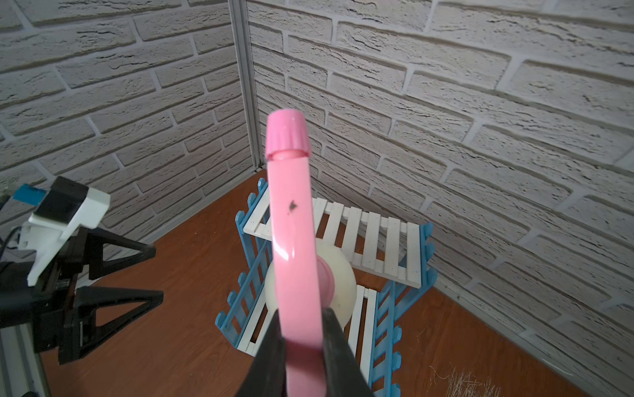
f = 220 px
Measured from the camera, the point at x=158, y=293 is 10.5in away.
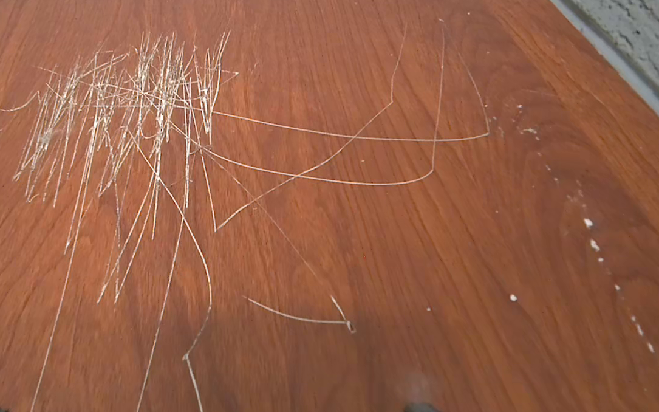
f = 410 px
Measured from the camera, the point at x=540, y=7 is 14.4in away.
